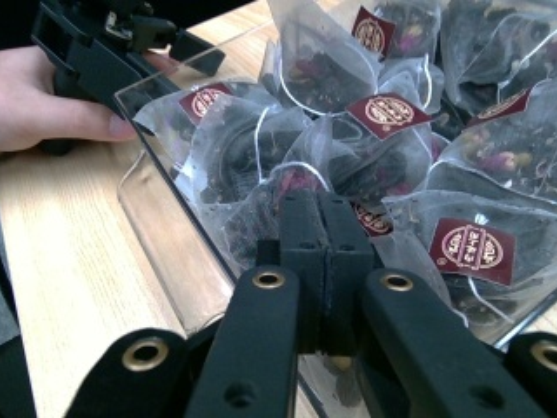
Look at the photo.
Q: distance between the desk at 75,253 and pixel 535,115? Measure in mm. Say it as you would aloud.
two hundred thirty millimetres

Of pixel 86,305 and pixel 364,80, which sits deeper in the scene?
pixel 86,305

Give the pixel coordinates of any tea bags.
385,119

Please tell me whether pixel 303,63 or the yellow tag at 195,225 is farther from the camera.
no yellow tag in this image

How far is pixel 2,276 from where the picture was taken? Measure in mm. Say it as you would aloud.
three hundred ninety-seven millimetres

